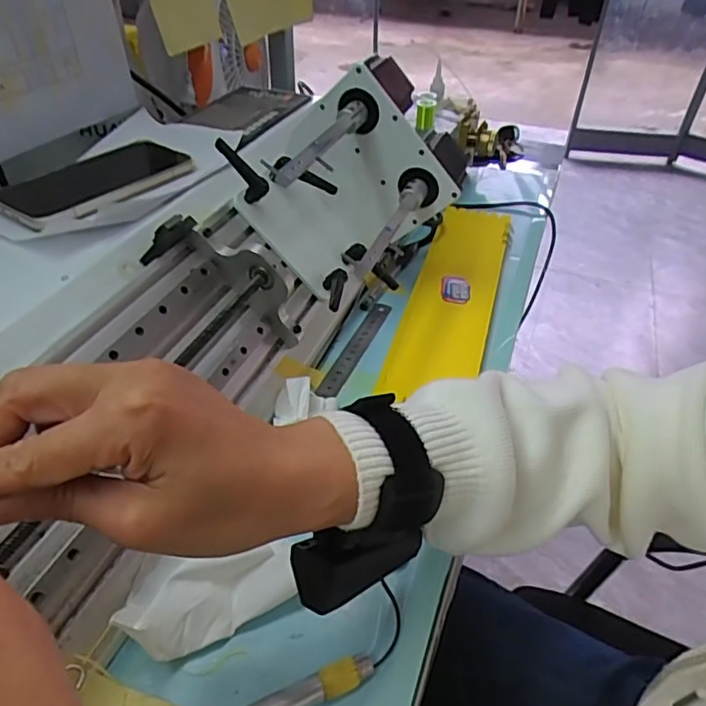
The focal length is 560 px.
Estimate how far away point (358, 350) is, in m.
0.528
